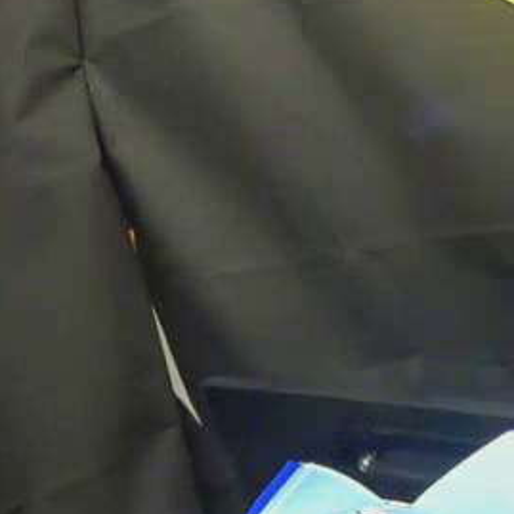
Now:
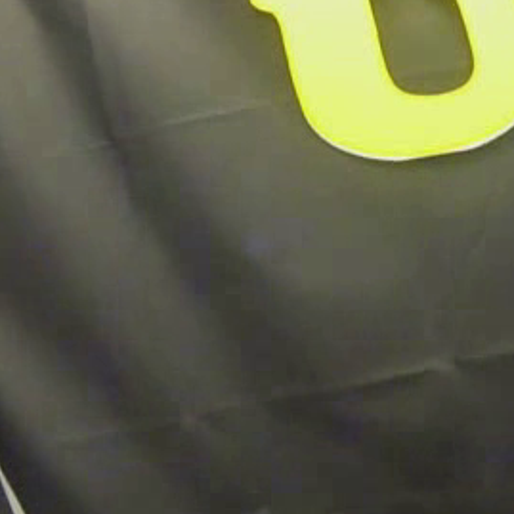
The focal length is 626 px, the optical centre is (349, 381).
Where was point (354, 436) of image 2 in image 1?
out of view
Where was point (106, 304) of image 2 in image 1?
[277, 141]
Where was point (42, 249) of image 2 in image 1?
[215, 88]
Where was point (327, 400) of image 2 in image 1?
[497, 248]
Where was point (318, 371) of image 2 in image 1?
[489, 218]
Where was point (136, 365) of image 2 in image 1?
[305, 203]
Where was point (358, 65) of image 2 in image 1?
out of view
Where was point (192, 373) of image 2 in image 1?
[361, 213]
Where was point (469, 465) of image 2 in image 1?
out of view
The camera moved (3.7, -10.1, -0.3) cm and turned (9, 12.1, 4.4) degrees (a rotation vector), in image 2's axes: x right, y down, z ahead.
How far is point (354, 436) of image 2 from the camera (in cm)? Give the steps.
Match in image 1: out of view, so can't triangulate
Depth by eye: about 79.8 cm
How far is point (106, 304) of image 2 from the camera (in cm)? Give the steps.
Match in image 1: (277, 141)
Lens distortion: too large to triangulate
Depth by eye: about 71.3 cm
